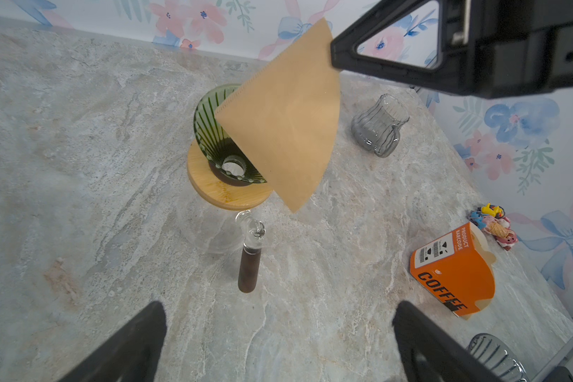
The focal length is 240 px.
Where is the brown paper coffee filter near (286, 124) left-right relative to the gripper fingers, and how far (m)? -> right by 0.005 m
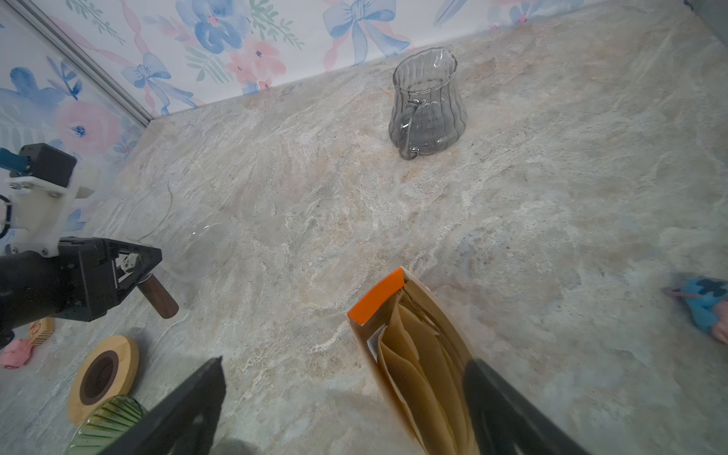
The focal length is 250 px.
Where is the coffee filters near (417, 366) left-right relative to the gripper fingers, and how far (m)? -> right by 0.049 m
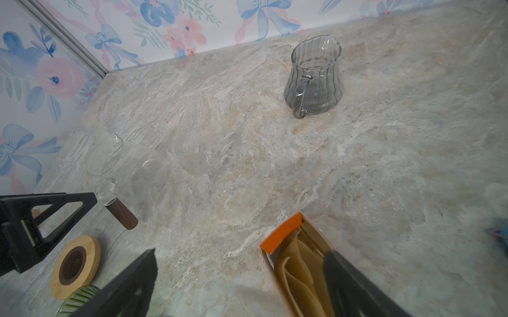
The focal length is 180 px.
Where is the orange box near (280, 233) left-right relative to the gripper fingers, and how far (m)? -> right by 0.041 m
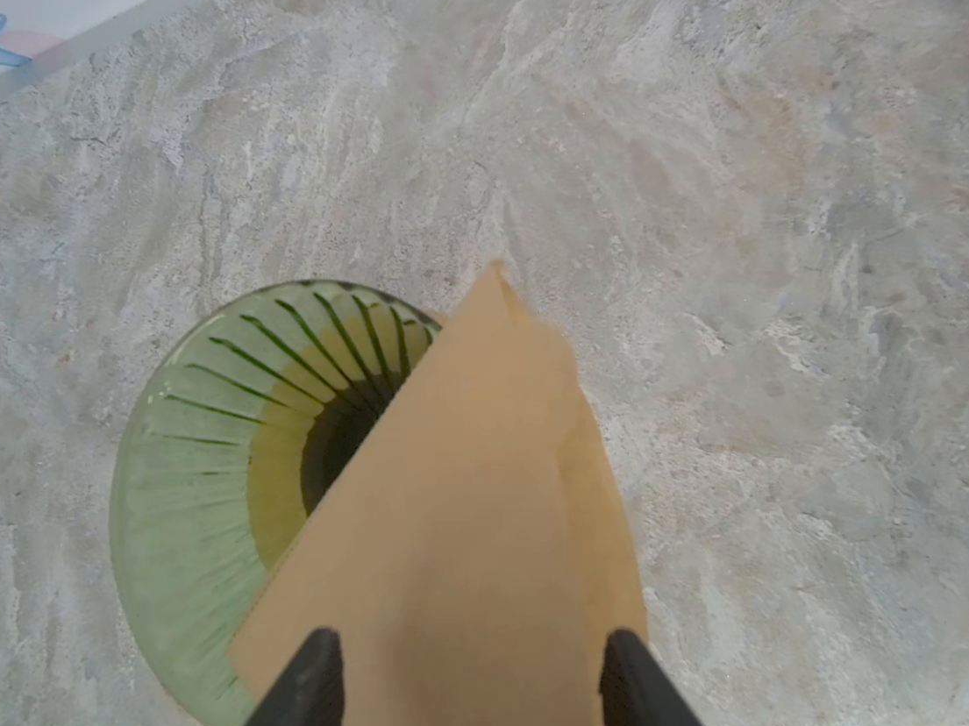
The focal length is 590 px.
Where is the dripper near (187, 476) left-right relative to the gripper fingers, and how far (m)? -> left by 0.073 m
